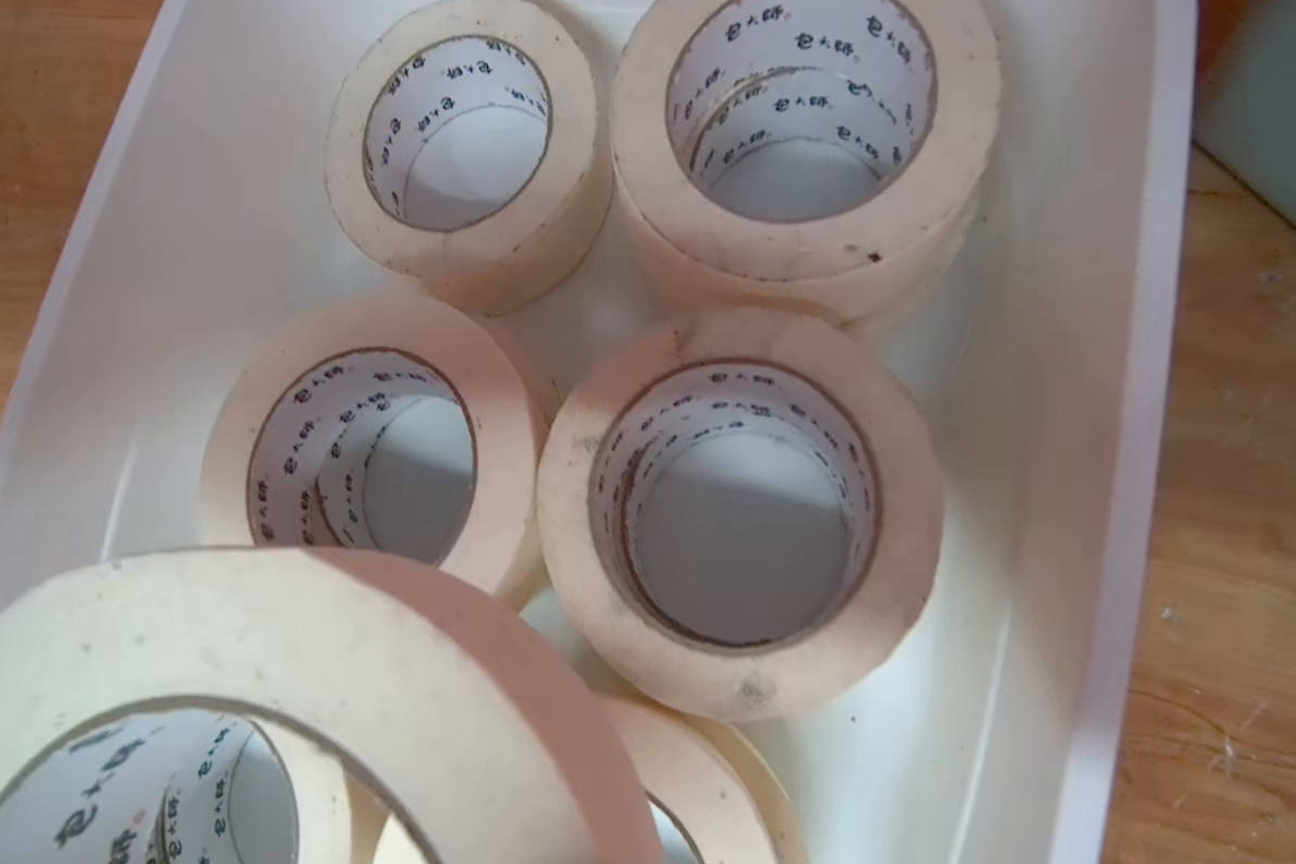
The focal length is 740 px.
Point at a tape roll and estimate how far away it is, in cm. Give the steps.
Location: (479, 51)
Edge pixels: (403, 274), (552, 17)
Apparent size = √((552 − 403)² + (274 − 17)²) = 297 px
Actual size ≈ 11.2 cm
Distance from the camera = focal length × actual size ÷ apparent size = 740 × 11.2 ÷ 297 = 27.9 cm
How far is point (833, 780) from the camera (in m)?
0.26
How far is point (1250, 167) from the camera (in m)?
0.25
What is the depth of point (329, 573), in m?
0.08
